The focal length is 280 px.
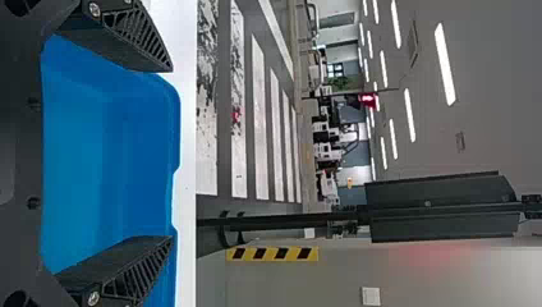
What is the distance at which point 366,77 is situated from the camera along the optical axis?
6126mm

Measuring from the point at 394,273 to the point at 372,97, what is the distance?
15.485ft

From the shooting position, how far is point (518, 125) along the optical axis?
8.426ft

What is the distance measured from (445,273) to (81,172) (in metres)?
2.302

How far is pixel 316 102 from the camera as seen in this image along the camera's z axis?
6.299 meters

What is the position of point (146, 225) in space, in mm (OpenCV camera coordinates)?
(-171, 98, 368)

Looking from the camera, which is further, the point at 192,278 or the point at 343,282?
the point at 343,282

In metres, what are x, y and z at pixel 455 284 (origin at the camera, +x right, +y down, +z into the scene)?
(1.252, 0.916, 1.905)

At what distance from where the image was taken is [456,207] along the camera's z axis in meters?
1.436

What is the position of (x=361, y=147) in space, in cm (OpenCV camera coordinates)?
(192.0, -10.5, 618.6)

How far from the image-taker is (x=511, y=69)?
8.636ft

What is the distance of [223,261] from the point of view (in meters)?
2.272

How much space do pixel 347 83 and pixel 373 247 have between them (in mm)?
4789

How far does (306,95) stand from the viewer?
6.291 metres

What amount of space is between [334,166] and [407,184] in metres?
4.742

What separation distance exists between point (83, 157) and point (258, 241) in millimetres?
2537

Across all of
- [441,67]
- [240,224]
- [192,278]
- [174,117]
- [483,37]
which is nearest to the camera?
[174,117]

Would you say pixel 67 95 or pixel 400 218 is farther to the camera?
pixel 400 218

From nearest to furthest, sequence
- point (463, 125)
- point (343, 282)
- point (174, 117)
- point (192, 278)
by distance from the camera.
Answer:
point (174, 117)
point (192, 278)
point (343, 282)
point (463, 125)

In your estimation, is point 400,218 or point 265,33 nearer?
point 400,218

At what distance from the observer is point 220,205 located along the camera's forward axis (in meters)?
2.354

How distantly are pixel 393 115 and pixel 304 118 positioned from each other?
6.104 feet

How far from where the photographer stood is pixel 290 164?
17.481 ft
